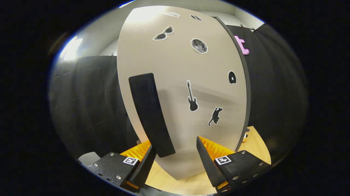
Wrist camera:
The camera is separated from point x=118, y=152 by 32.5 inches.
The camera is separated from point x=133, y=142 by 39.1 inches.
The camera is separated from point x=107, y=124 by 31.3 inches.
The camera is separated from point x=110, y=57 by 31.5 inches.
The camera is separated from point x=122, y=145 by 35.4 inches.
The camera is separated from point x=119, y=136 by 35.1 inches.
